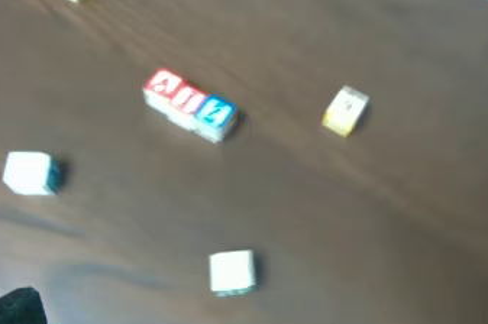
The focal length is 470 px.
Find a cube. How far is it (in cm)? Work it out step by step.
Location: (31, 169)
Edges: (32, 152), (32, 194)
Size in pixels = 194 - 152 = 42 px
True size: about 3.8 cm
Distance = focal length * true size / size in pixels = 470 * 3.8 / 42 = 42.5 cm
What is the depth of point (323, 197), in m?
0.46
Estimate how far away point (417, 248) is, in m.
0.45
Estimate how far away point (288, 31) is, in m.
0.56
